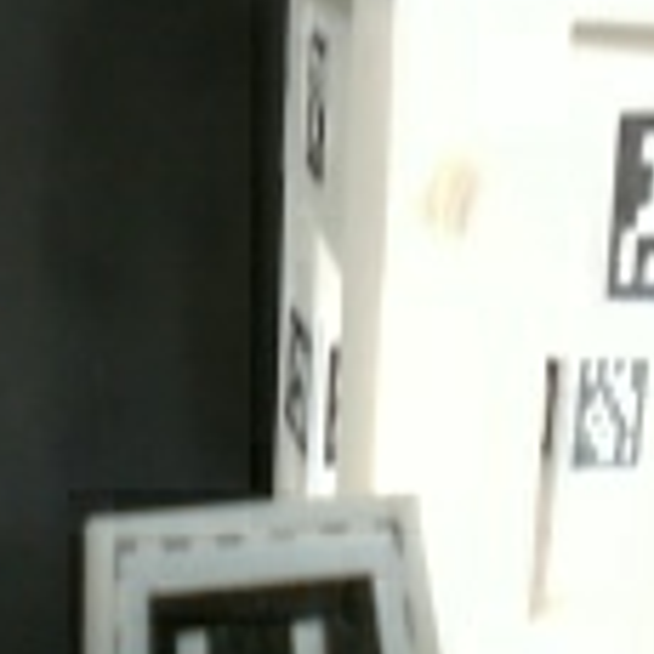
Where along the depth axis is point (110, 25), counting from the camera in inches? Answer in a sentence.
=> I'd say 9.4 inches.
Where along the depth axis is the chair at (571, 156), counting from the camera in inches? Answer in a sentence.
=> I'd say 6.4 inches.
Where along the depth axis is point (406, 122), counting from the camera in inches? Answer in a sentence.
=> I'd say 6.1 inches.
Where along the depth axis is point (526, 110), counting from the camera in inches? Answer in a sentence.
=> I'd say 6.3 inches.
Where along the depth axis is point (207, 150), counting from the camera in inches? Answer in a sentence.
=> I'd say 9.8 inches.
Where along the depth axis is point (508, 264), counting from the camera in inches? Answer in a sentence.
=> I'd say 6.4 inches.
For my depth test, please say which of point (531, 332) and point (531, 651) is the farther object. Answer in a sentence.
=> That's point (531, 651).
